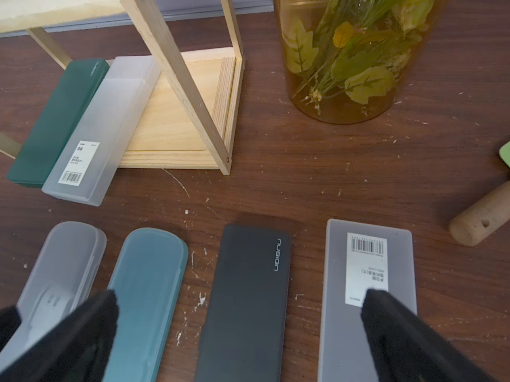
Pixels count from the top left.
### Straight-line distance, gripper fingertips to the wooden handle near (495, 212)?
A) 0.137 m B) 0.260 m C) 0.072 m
B

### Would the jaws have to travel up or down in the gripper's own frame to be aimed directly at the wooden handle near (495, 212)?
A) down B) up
A

